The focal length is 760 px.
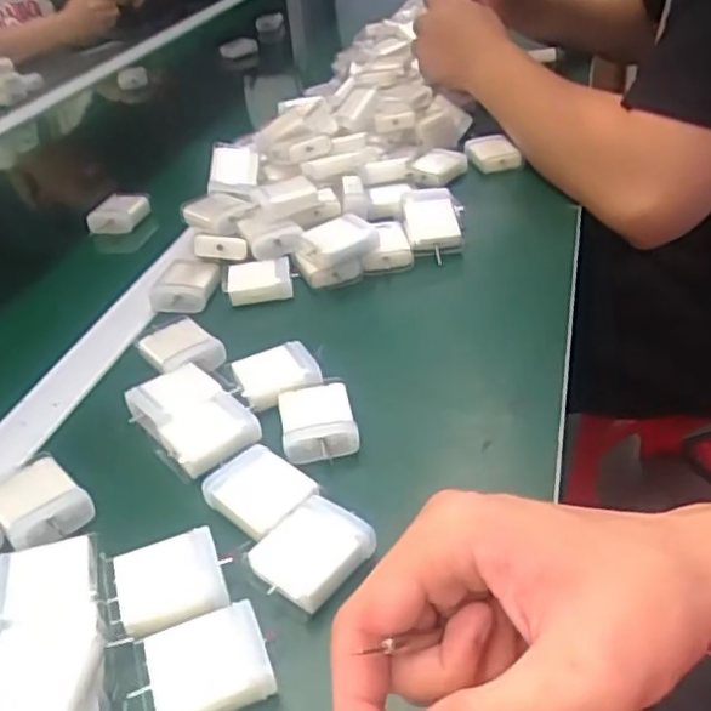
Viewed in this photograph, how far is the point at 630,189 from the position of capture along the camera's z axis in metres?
0.601

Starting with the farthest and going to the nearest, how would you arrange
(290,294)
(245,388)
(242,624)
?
(290,294), (245,388), (242,624)

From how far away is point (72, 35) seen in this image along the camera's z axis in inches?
60.49

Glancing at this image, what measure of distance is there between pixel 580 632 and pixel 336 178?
0.515 meters

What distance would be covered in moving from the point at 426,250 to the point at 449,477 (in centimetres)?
23.7

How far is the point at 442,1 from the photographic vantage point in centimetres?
82.1

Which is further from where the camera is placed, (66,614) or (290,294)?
(290,294)

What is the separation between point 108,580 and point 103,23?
147.8 centimetres

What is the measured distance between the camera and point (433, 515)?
9.56 inches

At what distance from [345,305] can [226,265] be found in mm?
102

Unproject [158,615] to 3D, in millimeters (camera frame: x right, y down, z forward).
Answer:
(-86, 114, 331)

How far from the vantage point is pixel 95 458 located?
16.94 inches

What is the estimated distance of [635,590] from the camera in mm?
222

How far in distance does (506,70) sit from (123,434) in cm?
52.9

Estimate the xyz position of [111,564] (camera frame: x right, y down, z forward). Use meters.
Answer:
(-0.115, 0.099, 0.358)

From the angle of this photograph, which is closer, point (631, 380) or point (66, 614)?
point (66, 614)

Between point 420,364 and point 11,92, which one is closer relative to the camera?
point 420,364

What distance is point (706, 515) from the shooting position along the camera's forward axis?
10.18 inches

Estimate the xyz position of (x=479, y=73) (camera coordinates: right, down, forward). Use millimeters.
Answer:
(125, -283, 760)

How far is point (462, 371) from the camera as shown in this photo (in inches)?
19.27

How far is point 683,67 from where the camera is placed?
1.903 feet

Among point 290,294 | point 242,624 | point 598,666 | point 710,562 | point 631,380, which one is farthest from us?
point 631,380

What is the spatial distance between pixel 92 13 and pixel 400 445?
1.437 meters
